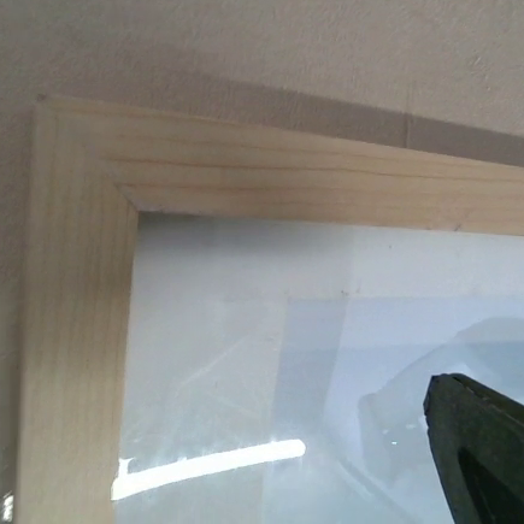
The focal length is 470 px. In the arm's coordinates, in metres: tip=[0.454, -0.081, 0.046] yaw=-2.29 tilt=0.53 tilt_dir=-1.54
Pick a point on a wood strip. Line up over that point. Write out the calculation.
Wood strip: pixel (60, 458)
Spot straight below the gripper: (169, 362)
Gap right in the picture ≈ -0.028 m
Gap up in the picture ≈ -0.014 m
Picture right, in the arm's axes = (cos(yaw), sin(yaw)) = (cos(-2.29), sin(-2.29)) = (-0.659, -0.752)
Picture up, in the arm's axes = (-sin(yaw), cos(yaw)) = (0.752, -0.659)
Move = gap right × picture right + gap up × picture up = -0.028 × (-0.659, -0.752) + (-0.014) × (0.752, -0.659) = (0.008, 0.030) m
Goal = tip + move = (0.454, -0.081) + (0.008, 0.030) = (0.462, -0.051) m
Distance to move = √(0.008² + 0.030²) = 0.031 m
Lined up before moving (within 0.02 m)? 0.031 ≥ 0.02, so no
